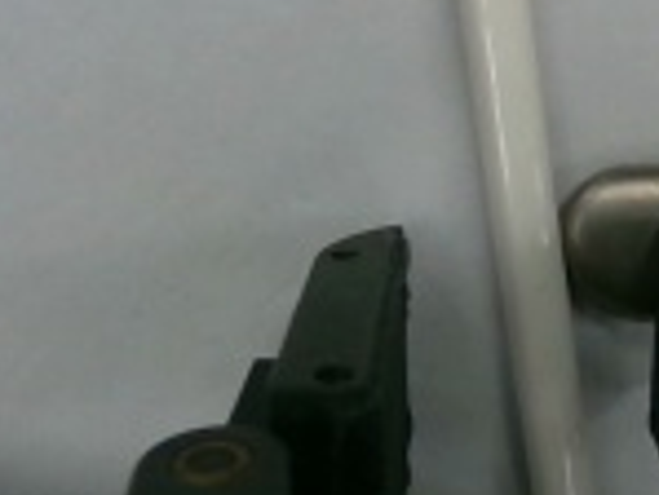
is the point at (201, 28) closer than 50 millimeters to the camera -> No.
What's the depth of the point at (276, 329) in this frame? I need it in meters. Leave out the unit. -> 0.110
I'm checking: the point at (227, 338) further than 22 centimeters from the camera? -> No.
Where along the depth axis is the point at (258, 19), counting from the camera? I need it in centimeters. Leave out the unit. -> 10.8
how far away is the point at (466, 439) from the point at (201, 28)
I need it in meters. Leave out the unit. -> 0.055
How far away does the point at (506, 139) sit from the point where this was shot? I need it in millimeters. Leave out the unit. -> 107
